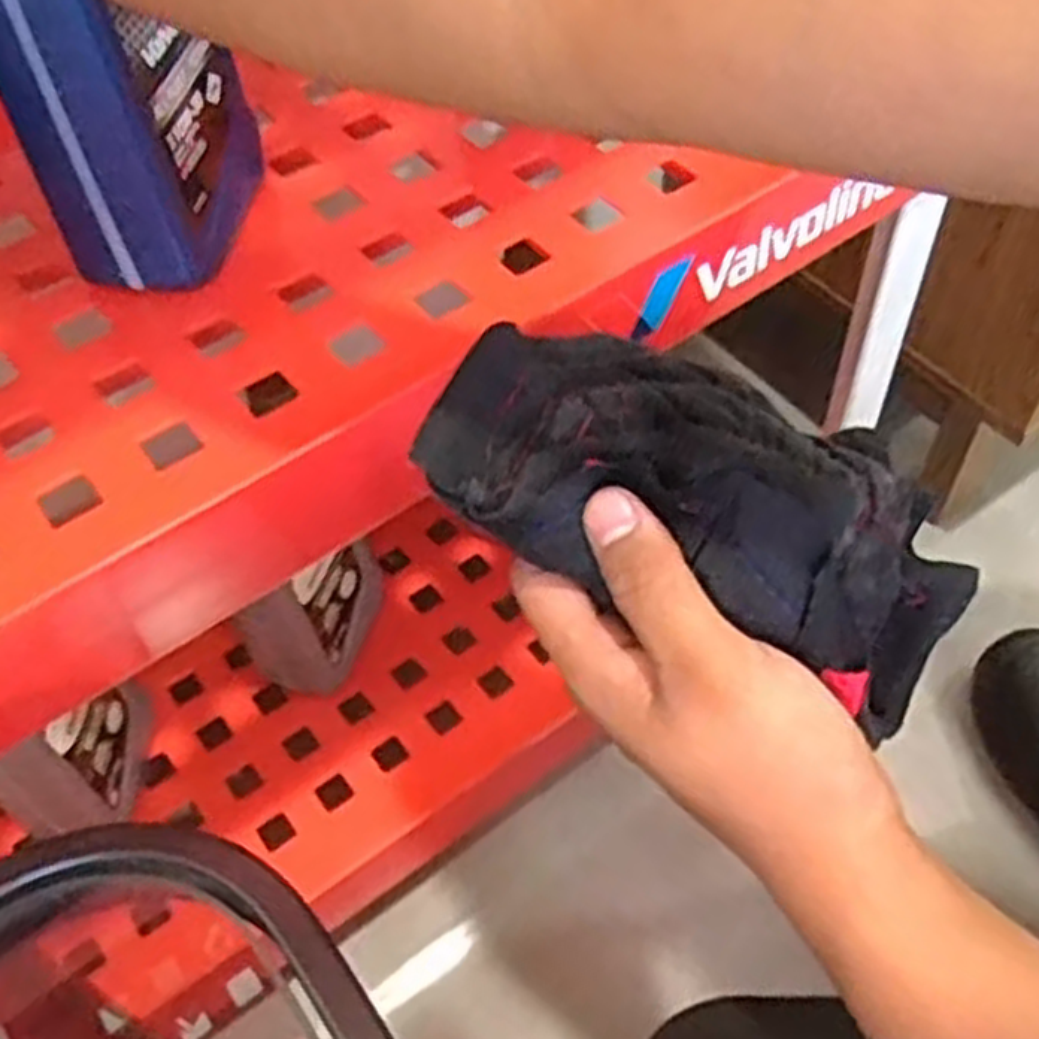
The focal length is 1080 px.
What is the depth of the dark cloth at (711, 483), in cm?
35.3
